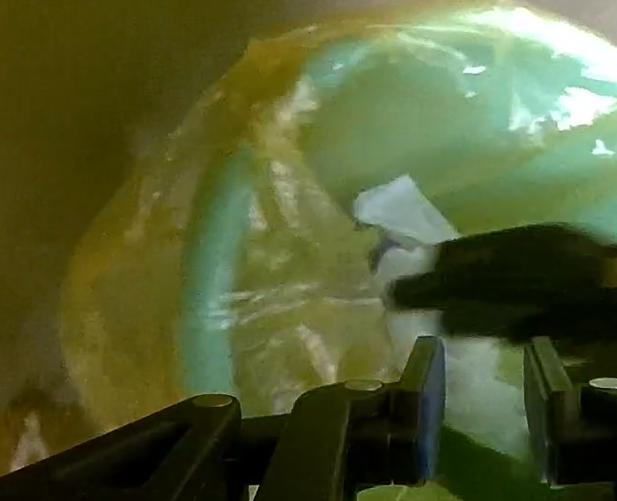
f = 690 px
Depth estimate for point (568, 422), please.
~94 millimeters.

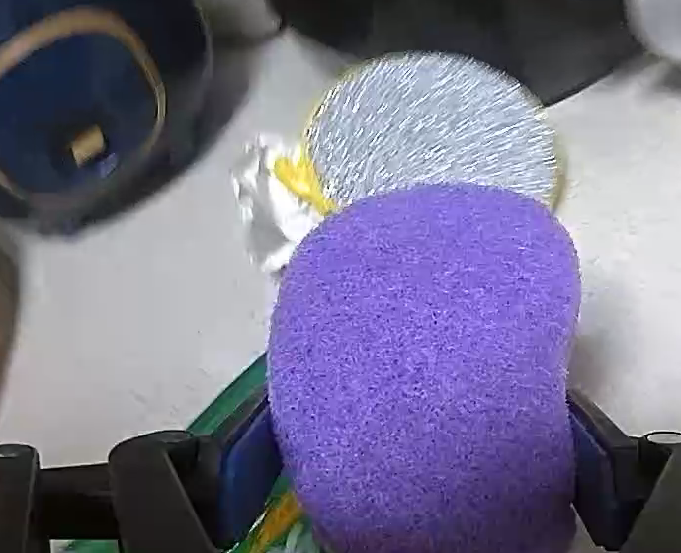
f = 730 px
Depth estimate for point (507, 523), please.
~106 millimeters.

